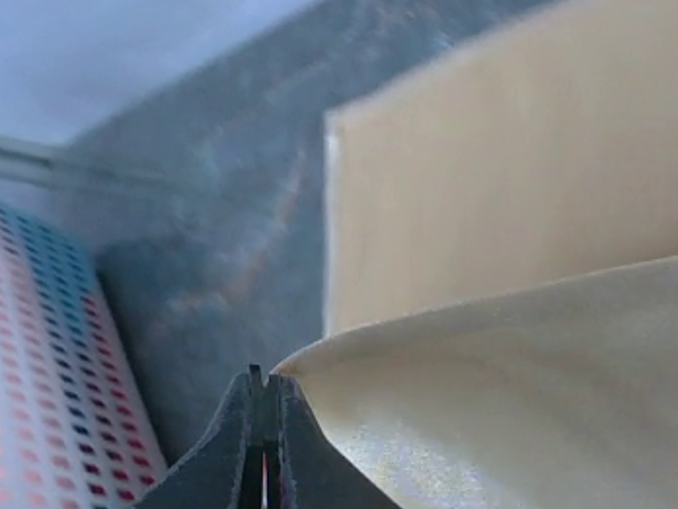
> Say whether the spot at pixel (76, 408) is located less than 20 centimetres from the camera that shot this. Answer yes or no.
No
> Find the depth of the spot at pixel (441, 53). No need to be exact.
24 centimetres
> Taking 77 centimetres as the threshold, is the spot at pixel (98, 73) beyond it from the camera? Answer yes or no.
No
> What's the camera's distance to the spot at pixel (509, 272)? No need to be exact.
20 centimetres
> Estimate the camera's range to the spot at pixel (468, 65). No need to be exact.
23 centimetres
